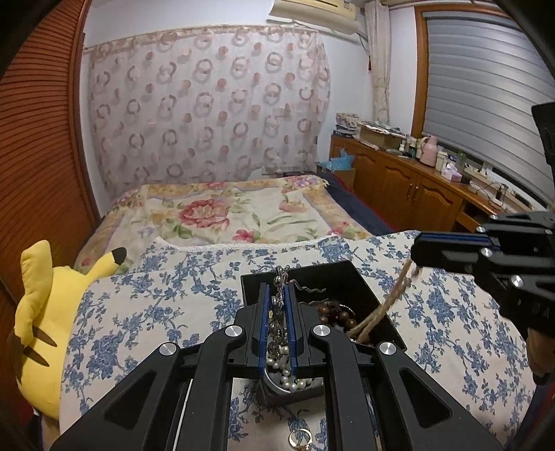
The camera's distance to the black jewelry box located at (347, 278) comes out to 0.24 m.
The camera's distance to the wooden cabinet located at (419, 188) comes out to 1.20 m.
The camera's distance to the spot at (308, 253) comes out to 0.34 m.
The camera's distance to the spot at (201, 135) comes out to 1.66 m.
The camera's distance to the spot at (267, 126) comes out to 1.81 m.
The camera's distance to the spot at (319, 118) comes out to 1.88 m.
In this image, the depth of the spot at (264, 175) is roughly 2.09 m.
